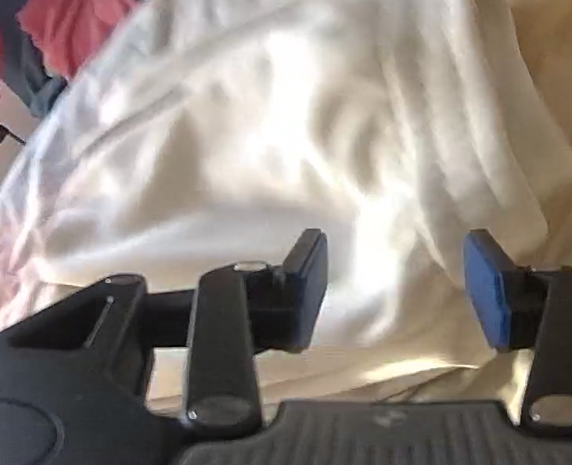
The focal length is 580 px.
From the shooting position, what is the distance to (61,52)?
123.7 cm

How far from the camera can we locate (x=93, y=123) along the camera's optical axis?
1.812 ft

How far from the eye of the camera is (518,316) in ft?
0.303

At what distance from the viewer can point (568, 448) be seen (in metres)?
0.054

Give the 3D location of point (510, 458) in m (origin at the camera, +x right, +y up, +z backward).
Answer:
(0.022, -0.024, -0.054)

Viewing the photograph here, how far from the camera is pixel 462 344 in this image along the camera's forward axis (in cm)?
17.7

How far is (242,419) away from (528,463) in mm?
31

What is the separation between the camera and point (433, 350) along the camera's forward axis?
0.580ft

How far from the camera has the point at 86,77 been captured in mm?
600

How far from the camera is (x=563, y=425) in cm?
5.7

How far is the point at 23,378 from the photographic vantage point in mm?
68

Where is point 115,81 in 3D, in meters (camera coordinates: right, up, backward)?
(-0.174, 0.143, -0.554)

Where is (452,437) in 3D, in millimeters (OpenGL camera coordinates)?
(17, -23, -59)
